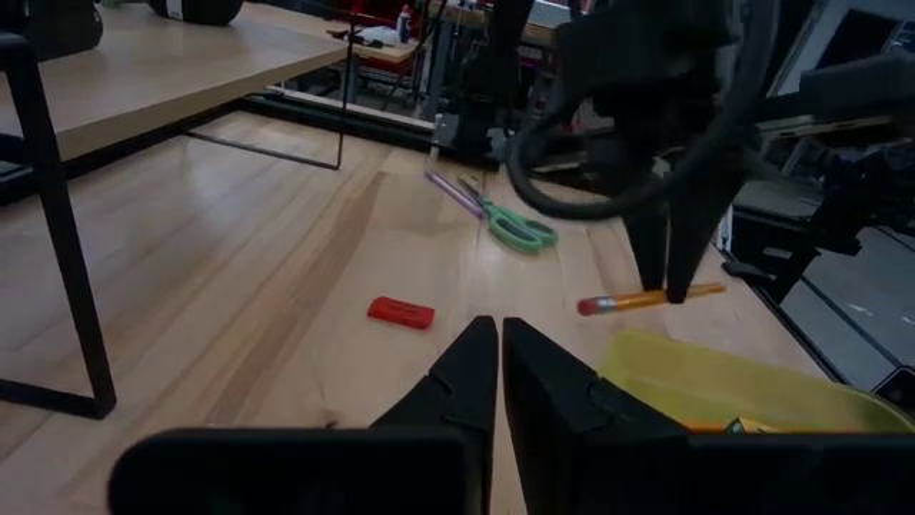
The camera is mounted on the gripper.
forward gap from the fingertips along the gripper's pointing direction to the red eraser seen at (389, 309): 24 centimeters
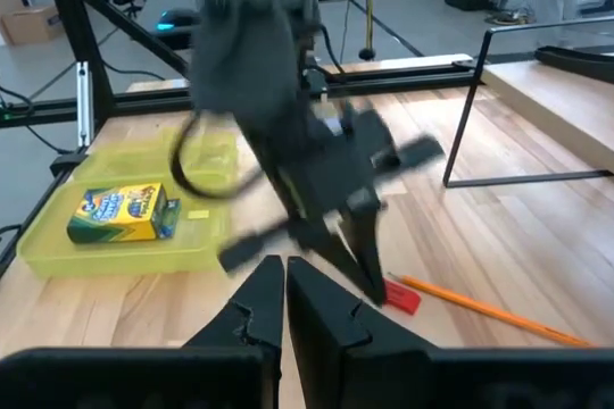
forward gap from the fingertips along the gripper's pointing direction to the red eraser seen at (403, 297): 19 centimeters
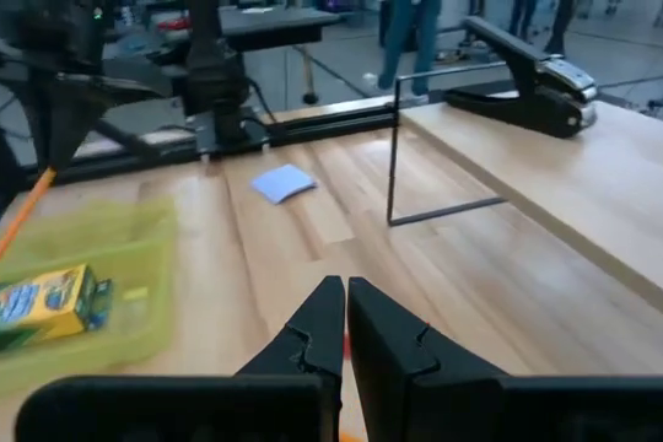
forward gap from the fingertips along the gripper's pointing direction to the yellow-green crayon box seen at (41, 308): 22 centimeters
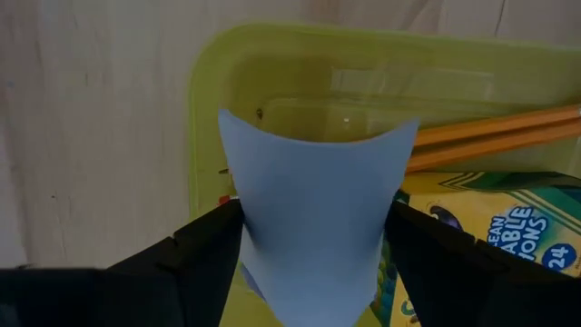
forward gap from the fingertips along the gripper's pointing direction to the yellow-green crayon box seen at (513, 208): 2 centimeters
